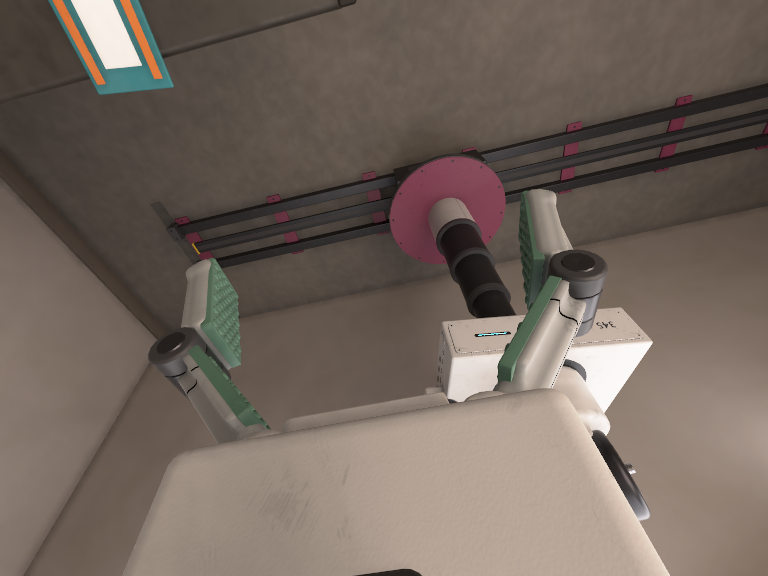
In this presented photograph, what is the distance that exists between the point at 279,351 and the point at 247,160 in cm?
90.2

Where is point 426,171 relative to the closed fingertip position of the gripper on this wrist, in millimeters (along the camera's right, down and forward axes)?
(164, -411, 1078)

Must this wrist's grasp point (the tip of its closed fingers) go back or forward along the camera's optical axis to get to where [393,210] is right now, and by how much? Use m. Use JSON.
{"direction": "forward", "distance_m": 1.166}

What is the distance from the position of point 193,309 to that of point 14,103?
1.831 meters

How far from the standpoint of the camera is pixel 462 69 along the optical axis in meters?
1.264

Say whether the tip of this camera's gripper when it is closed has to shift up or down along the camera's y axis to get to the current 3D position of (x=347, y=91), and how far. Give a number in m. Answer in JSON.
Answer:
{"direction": "up", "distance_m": 0.734}

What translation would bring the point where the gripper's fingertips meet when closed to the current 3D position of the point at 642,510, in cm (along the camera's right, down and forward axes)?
(37.5, 33.6, 31.8)

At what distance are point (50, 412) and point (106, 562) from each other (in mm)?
609

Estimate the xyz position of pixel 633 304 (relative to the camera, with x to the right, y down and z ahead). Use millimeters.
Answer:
(1080, 71, 1446)

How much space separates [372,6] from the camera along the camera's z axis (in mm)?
1131

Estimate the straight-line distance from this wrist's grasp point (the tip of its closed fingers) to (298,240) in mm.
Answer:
1571

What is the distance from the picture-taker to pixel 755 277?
1419mm

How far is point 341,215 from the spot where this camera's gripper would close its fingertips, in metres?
1.464

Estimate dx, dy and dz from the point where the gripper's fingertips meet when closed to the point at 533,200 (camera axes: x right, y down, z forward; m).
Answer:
(0.067, -0.016, -0.022)

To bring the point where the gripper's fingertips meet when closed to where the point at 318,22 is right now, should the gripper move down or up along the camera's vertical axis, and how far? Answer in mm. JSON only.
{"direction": "up", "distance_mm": 892}

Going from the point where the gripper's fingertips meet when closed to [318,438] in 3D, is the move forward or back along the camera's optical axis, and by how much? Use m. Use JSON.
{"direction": "back", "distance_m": 0.096}

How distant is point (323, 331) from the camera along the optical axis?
5.666 ft

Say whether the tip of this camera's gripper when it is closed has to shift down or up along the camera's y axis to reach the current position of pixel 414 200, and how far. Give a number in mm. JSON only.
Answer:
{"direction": "up", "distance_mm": 322}

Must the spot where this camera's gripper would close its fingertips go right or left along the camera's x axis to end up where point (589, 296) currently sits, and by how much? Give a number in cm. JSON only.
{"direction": "right", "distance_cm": 6.8}

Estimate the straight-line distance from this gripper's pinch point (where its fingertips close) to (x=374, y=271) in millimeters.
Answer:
1669
